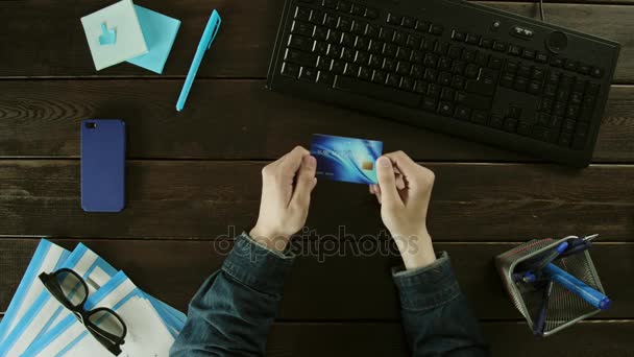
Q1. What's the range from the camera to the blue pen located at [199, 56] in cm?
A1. The image puts the blue pen located at [199, 56] at a depth of 71.1 cm.

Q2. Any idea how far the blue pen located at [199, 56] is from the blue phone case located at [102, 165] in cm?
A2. The blue phone case located at [102, 165] lies at a distance from the blue pen located at [199, 56] of about 19.2 cm.

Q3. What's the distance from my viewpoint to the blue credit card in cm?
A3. Looking through the camera, the blue credit card is about 71.5 cm away.

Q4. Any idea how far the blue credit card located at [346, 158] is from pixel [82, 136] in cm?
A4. The straight-line distance between the blue credit card located at [346, 158] and pixel [82, 136] is 35.0 cm.

